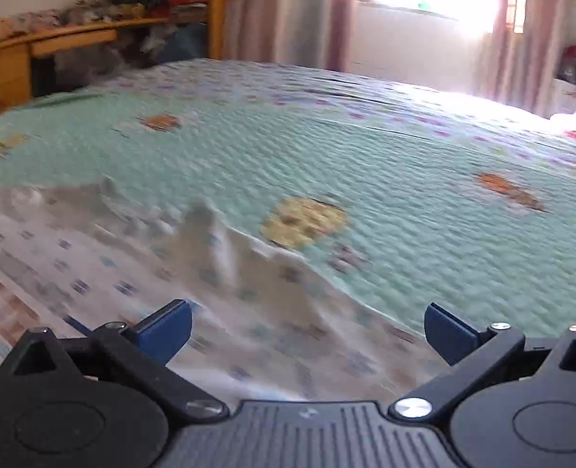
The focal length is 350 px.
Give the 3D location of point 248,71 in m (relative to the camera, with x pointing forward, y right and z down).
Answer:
(1.195, -0.150, -0.583)

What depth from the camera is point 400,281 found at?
0.901 ft

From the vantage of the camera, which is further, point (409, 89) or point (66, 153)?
point (409, 89)

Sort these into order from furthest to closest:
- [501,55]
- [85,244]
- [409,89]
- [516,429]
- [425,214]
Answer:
[501,55]
[409,89]
[425,214]
[85,244]
[516,429]

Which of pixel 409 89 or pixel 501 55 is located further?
pixel 501 55

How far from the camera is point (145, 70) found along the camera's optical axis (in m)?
1.18

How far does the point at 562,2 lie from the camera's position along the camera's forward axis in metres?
1.28

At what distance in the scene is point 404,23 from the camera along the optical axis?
1.86 m

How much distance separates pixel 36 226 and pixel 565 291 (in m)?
0.53

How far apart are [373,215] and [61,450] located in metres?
0.35

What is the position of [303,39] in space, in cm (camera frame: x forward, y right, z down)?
(197.0, 8.4, -119.5)

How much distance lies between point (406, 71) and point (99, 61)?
196.4 cm

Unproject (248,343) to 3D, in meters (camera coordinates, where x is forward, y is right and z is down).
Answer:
(0.212, -0.025, 0.068)

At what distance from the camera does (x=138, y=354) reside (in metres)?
0.07

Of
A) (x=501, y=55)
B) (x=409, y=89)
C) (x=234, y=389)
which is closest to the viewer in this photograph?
(x=234, y=389)

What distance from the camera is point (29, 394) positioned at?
0.05 metres

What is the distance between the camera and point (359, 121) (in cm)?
69.9

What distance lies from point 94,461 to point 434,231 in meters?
0.35

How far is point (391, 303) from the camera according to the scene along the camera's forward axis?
0.25 m

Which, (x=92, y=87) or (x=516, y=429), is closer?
(x=516, y=429)

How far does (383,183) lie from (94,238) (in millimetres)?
337

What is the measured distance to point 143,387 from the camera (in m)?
0.07

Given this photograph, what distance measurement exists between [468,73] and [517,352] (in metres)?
2.33
